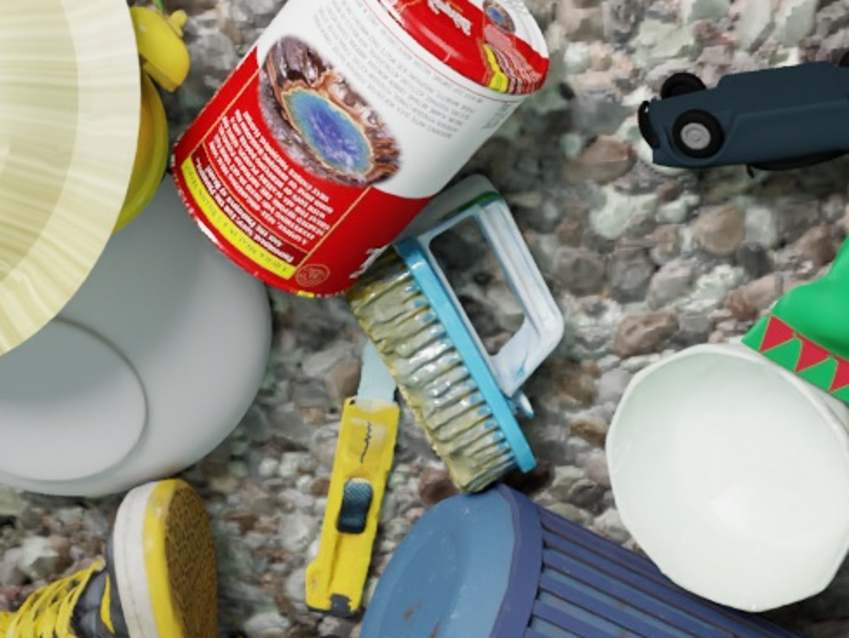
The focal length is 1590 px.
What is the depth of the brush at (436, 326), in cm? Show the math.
Opposite edges: (472, 175), (472, 493)
Real size parallel to the image plane ≈ 13.3 cm
Size in the image = 493 - 175 = 318 px
Distance = focal length * real size / size in the image = 1590 * 13.3 / 318 = 66.5 cm
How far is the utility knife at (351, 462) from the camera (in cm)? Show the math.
Opposite edges: (382, 359), (328, 615)
Real size parallel to the image plane ≈ 12.2 cm
Size in the image = sqrt((382 - 328)^2 + (615 - 359)^2) = 262 px
Distance = focal length * real size / size in the image = 1590 * 12.2 / 262 = 74.0 cm
